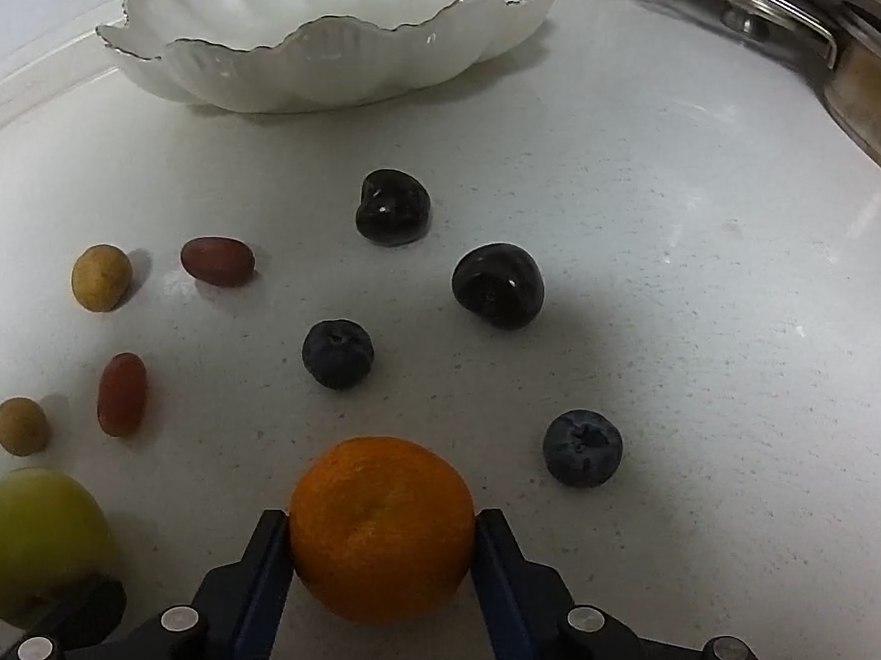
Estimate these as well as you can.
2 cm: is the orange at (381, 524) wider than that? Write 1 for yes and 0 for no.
1
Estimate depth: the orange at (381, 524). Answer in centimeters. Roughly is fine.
10 cm
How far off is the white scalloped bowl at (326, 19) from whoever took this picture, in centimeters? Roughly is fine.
15 cm
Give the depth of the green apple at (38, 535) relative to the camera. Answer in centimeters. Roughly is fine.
10 cm
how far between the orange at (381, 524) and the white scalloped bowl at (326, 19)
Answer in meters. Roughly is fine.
0.17 m
